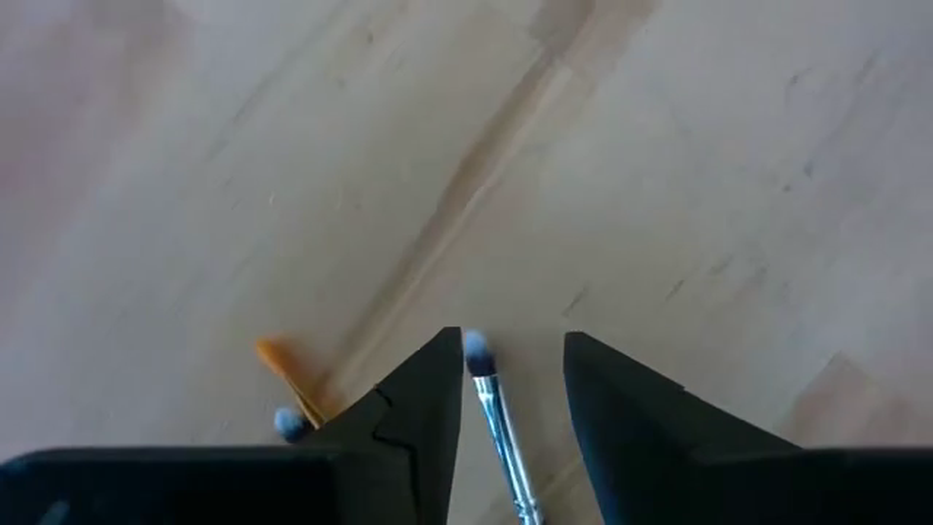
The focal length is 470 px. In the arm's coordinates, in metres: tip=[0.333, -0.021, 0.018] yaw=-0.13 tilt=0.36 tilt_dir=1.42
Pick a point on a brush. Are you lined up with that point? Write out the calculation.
Brush: pixel (481, 362)
Where the gripper would land: (510, 342)
Error right in the image ≈ -0.007 m
Error up in the image ≈ -0.005 m
Image right, in the arm's axes = (cos(yaw), sin(yaw)) = (cos(-0.13), sin(-0.13)) = (0.992, -0.130)
Image up, in the arm's axes = (-sin(yaw), cos(yaw)) = (0.130, 0.992)
Move = error right × image right + error up × image up = -0.007 × (0.992, -0.130) + (-0.005) × (0.130, 0.992) = (-0.008, -0.004) m
Target = tip + move = (0.333, -0.021) + (-0.008, -0.004) = (0.325, -0.025) m
Distance to move = √((-0.008)² + (-0.004)²) = 0.009 m
Lined up (within 0.02 m)? 0.009 < 0.02, so yes
